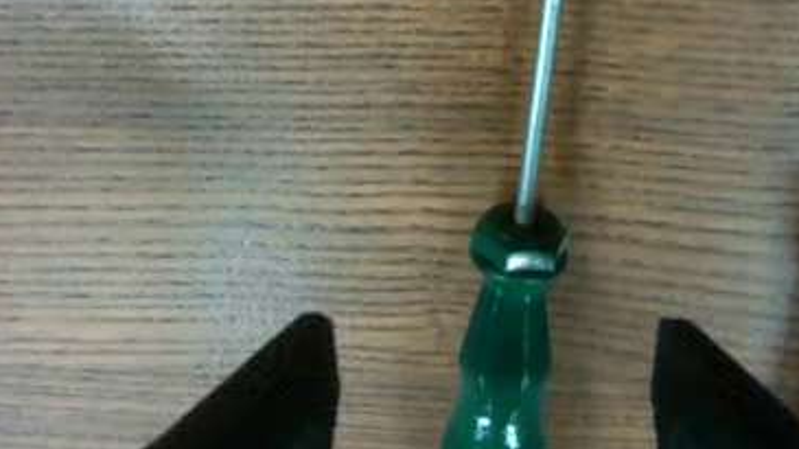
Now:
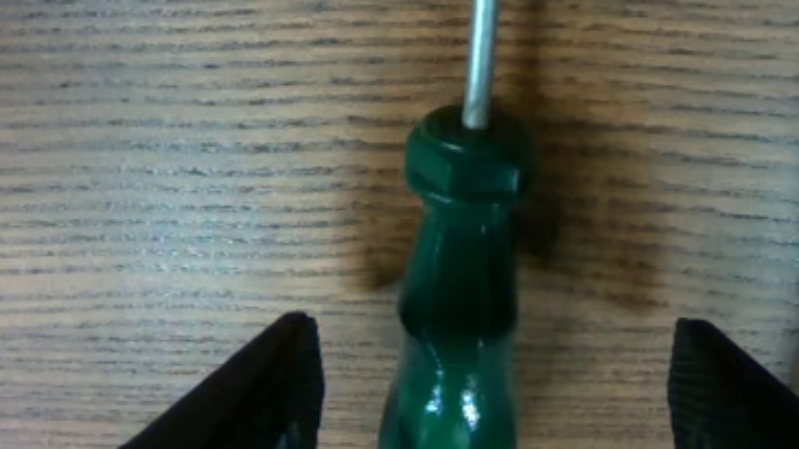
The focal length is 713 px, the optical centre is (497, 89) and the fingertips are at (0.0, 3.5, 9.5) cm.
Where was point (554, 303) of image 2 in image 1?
[579, 357]
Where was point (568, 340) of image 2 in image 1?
[587, 388]
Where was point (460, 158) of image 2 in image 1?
[510, 244]
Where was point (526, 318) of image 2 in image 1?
[557, 369]
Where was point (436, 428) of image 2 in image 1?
out of view
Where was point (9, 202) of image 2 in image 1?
[154, 265]
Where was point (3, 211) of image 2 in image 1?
[148, 272]
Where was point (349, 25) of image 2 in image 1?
[429, 141]
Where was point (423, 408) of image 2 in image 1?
[474, 438]
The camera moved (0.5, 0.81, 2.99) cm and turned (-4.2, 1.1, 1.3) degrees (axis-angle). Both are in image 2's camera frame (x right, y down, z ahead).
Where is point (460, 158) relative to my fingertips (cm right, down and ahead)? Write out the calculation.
In image 1: (510, 244)
Lens distortion: small
With the camera's turn undone = (510, 244) rotated by (4.2, -1.1, -1.3) degrees = (499, 190)
Shift in x = 499 - 460 = 39 px
Pixels from centre = 499 - 497 = 2 px
Depth = (focal length · move right - pixels from centre · move ahead) / shift = (713 · 0.5 - 2 · 2.99) / 39 = (356.5 - 5.98) / 39 = 350.52 / 39 = 9.0 cm
Right of the camera = (x - centre x) · depth / focal length = (460 - 497) · 9.0 / 713 = -0.5 cm
Down from the camera = (y - centre y) · depth / focal length = (158 - 89) · 9.0 / 713 = 0.9 cm
Offset = (right, down, depth) - fingertips = (-0.5, 0.9, 9.0) - (0.0, 3.5, 9.5) = (-0.5, -2.6, -0.5) cm
If I closed now, would that point be between the fingertips? no
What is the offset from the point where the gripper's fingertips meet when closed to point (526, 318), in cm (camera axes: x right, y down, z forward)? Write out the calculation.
In image 1: (557, 369)
Lens distortion: small
With the camera's turn undone = (557, 369) rotated by (4.2, -1.1, -1.3) degrees = (547, 309)
Shift in x = 547 - 526 = 21 px
Pixels from centre = 547 - 497 = 50 px
Depth = (focal length · move right - pixels from centre · move ahead) / shift = (713 · 0.5 - 50 · 2.99) / 21 = (356.5 - 149.5) / 21 = 207 / 21 = 9.9 cm
Right of the camera = (x - centre x) · depth / focal length = (526 - 497) · 9.9 / 713 = 0.4 cm
Down from the camera = (y - centre y) · depth / focal length = (318 - 89) · 9.9 / 713 = 3.2 cm
Offset = (right, down, depth) - fingertips = (0.4, 3.2, 9.9) - (0.0, 3.5, 9.5) = (0.4, -0.3, 0.4) cm
If I closed now, would that point be between the fingertips? yes
